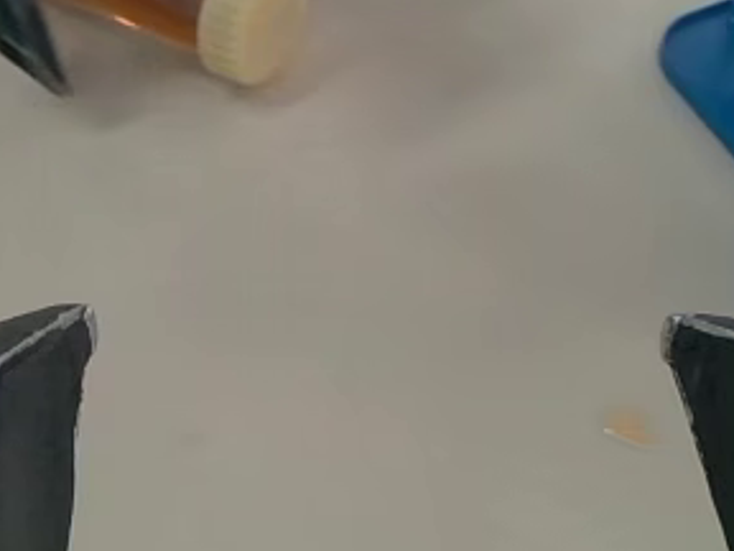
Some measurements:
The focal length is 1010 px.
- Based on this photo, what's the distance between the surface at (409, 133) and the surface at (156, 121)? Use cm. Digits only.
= 6.9
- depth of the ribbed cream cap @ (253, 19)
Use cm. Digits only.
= 25.2
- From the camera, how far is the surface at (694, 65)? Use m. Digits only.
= 0.264
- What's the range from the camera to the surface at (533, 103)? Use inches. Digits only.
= 10.8
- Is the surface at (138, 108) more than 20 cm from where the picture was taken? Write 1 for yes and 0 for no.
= 1
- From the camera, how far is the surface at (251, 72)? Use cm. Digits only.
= 26.0
